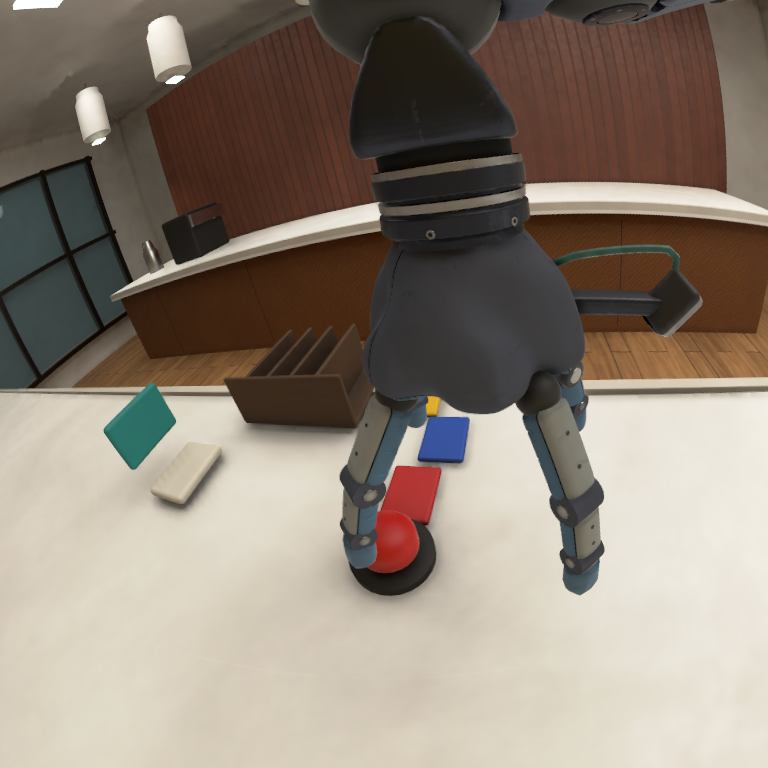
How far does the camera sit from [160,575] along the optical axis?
318 mm

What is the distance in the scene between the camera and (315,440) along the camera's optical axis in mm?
460

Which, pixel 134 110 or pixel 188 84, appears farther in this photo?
pixel 134 110

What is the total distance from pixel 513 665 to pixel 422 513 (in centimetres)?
16.0

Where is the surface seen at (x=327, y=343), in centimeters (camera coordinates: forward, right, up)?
(52.8, -8.1, 5.8)

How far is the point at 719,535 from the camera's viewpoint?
21.5cm

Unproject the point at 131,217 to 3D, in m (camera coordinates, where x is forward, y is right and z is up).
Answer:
(4.560, -3.993, 2.633)

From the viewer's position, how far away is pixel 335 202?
3.138 meters

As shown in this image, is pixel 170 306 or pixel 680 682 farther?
pixel 170 306

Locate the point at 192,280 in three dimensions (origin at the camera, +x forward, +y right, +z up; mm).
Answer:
(2858, -1656, 895)

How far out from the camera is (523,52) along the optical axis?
1920 mm

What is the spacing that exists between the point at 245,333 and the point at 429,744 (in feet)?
10.492

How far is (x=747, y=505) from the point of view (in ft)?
0.728

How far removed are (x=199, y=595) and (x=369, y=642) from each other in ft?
0.585

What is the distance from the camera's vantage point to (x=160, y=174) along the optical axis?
435.4 cm

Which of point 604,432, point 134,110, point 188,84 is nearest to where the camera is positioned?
point 604,432

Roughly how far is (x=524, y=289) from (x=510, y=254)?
0.52 inches

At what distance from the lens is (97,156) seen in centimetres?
371.1

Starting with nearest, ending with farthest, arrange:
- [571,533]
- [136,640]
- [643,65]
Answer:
1. [571,533]
2. [136,640]
3. [643,65]

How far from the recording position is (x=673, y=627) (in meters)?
0.176

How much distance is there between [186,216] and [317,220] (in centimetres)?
122.9

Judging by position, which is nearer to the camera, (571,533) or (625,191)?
(571,533)

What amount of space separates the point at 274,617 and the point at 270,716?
0.298 feet
